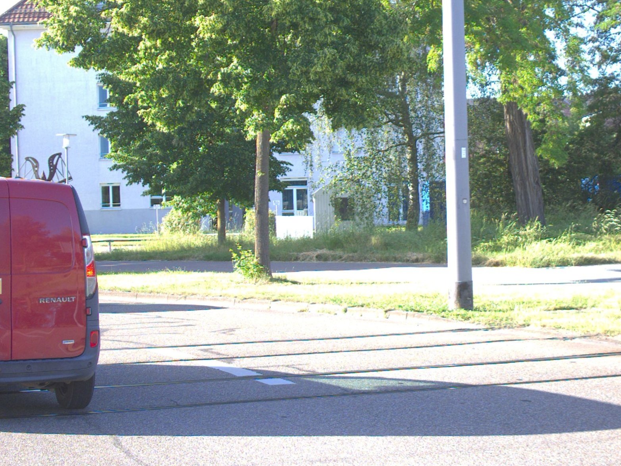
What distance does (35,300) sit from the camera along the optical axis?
941 centimetres

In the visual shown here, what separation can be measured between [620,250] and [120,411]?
21.4 meters

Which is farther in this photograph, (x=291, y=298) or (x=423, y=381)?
(x=291, y=298)

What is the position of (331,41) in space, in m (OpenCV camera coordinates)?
(0.35, -3.19, 22.83)

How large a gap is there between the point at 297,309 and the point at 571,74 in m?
18.4

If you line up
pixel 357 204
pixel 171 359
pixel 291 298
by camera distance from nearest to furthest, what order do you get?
1. pixel 171 359
2. pixel 291 298
3. pixel 357 204

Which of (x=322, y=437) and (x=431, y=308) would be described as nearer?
(x=322, y=437)

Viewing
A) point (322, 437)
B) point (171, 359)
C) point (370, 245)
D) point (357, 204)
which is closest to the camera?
point (322, 437)

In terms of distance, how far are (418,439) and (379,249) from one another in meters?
24.1

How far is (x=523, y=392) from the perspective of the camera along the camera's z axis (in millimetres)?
11052

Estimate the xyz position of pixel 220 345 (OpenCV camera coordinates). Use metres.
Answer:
(-1.00, 1.24, 15.16)

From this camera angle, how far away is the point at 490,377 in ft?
39.8

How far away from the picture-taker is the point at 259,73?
23.4 metres

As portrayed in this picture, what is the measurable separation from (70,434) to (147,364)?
4.06 metres

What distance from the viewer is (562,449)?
8451 millimetres

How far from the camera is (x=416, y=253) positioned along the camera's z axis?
31.9 meters

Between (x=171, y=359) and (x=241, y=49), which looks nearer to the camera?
(x=171, y=359)

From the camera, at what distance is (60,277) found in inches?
373

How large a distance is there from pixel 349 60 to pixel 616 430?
14080 mm

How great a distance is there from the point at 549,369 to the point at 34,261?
534cm

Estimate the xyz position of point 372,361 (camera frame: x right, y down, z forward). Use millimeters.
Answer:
(619, 1263, 13496)

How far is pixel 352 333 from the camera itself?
649 inches

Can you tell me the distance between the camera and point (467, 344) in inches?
590
